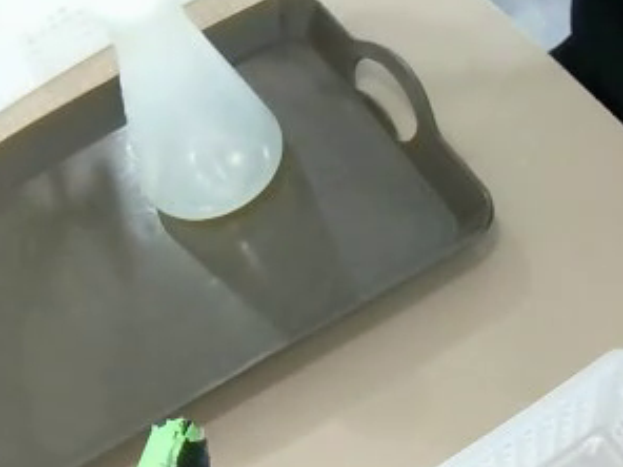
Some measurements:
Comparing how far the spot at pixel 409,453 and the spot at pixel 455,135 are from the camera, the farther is the spot at pixel 455,135.
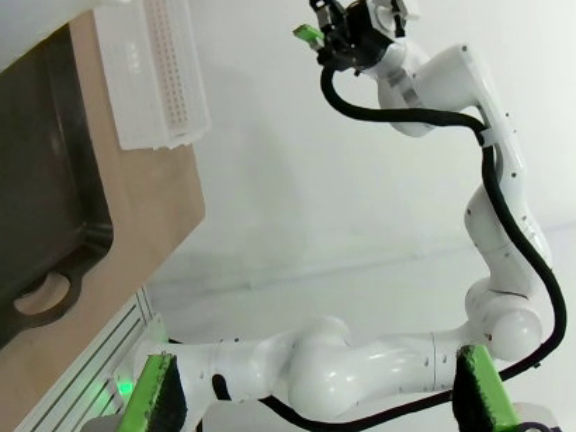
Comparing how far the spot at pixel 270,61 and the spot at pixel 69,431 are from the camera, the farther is the spot at pixel 270,61.
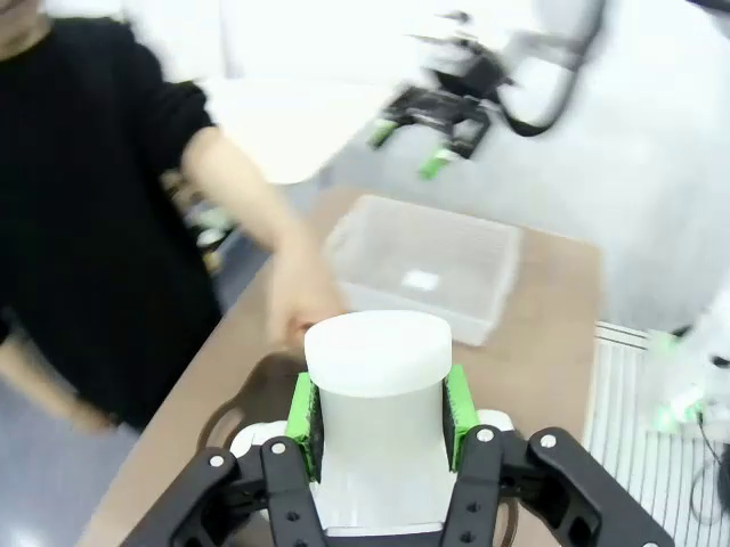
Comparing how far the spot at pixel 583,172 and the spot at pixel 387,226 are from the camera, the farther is the spot at pixel 583,172.
